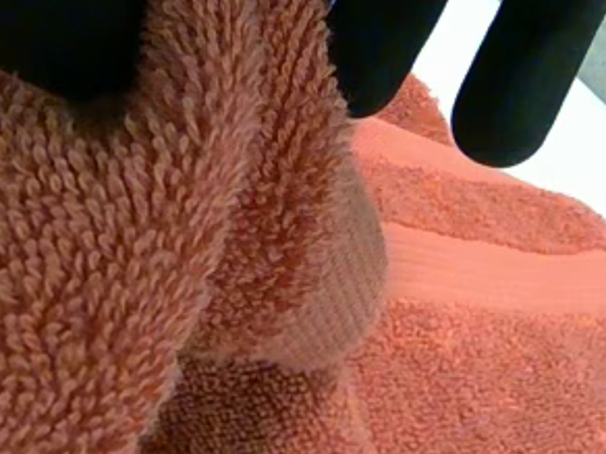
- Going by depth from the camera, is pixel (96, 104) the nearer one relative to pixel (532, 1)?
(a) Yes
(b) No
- a
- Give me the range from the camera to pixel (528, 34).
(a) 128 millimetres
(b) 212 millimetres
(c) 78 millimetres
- a
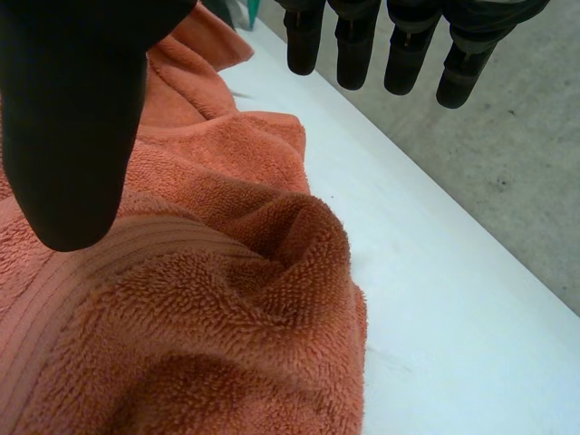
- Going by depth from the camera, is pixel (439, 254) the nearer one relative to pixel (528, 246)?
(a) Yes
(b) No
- a
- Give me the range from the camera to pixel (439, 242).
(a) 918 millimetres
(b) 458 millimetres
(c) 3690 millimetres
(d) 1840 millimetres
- b
